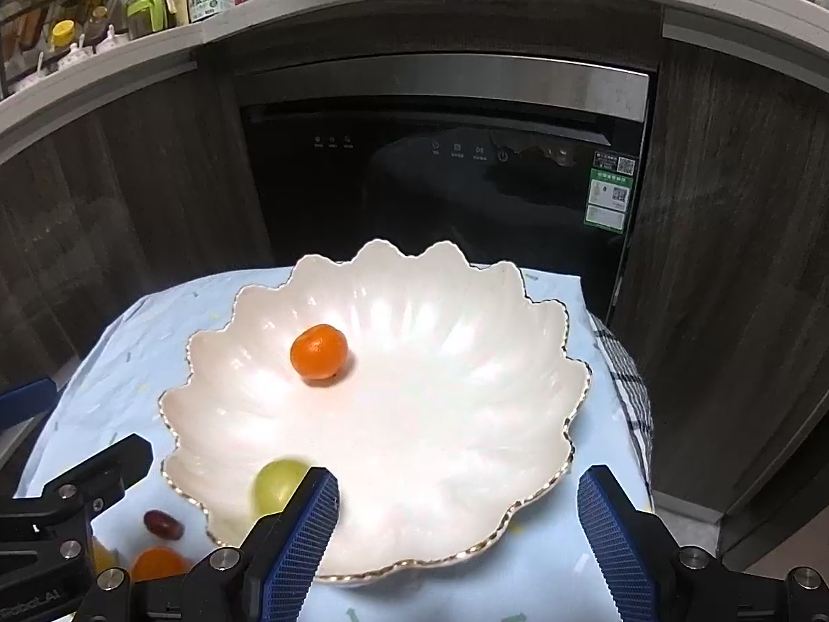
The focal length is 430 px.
Is the green round fruit @ <275, 483> sitting left or right of the white scalloped bowl @ <452, 409> in the photo?
Answer:
Left.
Is the small mandarin narrow enough to fit between fingers that open to 2.4 cm? (Y/N)
Answer:
N.
Which direction, right or left, gets the checked towel @ <632, 395> over to the white scalloped bowl @ <452, 409>?
Answer:
Left.
